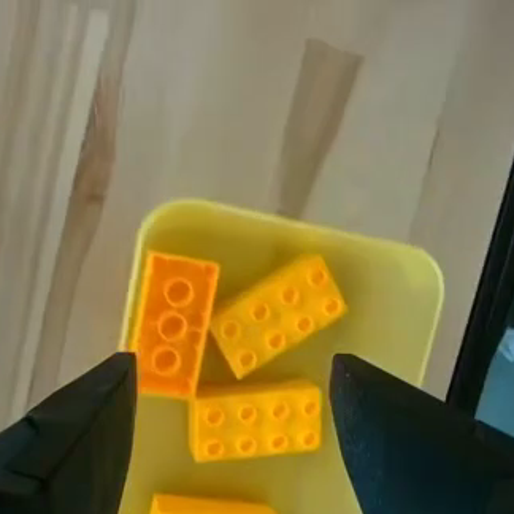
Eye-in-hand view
Prompt: Scanning the photo from top to bottom, do you reach the studded orange-yellow block @ (180, 278) after the orange-yellow brick @ (249, 421)?
Response: No

Prompt: Turn the image upside down: which of the orange-yellow brick @ (249, 421) or the studded orange-yellow block @ (180, 278) would now appear lower?
Response: The studded orange-yellow block

Prompt: If the photo were flipped vertically, which side would the yellow tray @ (387, 275) be on, left or right?
Response: Right

Prompt: If the camera pans right, does the yellow tray @ (387, 275) leave the frame later or earlier than whatever is at the centre right now?
Response: Later

